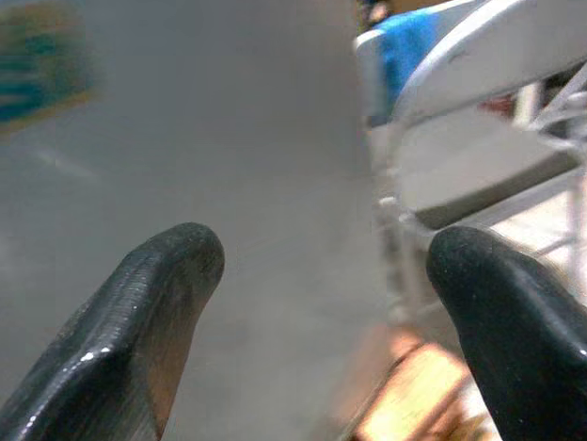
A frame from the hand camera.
> What's the distance from my viewpoint to the spot at (431, 277) in mm? Leave out the unit.
101
> Say whether the spot at (480, 22) sits closer to the lens than the spot at (510, 328) does.
Nope.
> Which object has the greater depth, the spot at (547, 432) or the spot at (472, 356)?
spot at (472, 356)
